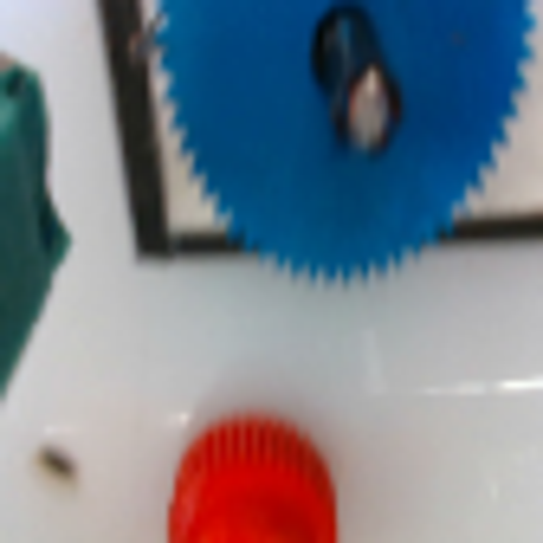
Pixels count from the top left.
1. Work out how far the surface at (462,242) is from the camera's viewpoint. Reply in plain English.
Relative to the camera, the surface at (462,242) sits at a depth of 29.4 centimeters.
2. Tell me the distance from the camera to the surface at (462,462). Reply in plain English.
The surface at (462,462) sits 35.0 centimeters from the camera.
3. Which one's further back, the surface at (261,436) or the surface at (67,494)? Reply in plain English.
Between the surface at (261,436) and the surface at (67,494), the object deeper in the scene is the surface at (67,494).
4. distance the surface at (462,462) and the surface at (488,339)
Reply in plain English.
A string stretched from the surface at (462,462) to the surface at (488,339) would measure 10.6 centimeters.
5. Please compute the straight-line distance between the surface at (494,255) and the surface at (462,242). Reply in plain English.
distance from the surface at (494,255) to the surface at (462,242) is roughly 2.6 centimeters
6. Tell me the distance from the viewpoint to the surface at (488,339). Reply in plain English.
The distance from the camera to the surface at (488,339) is 31.7 centimeters.
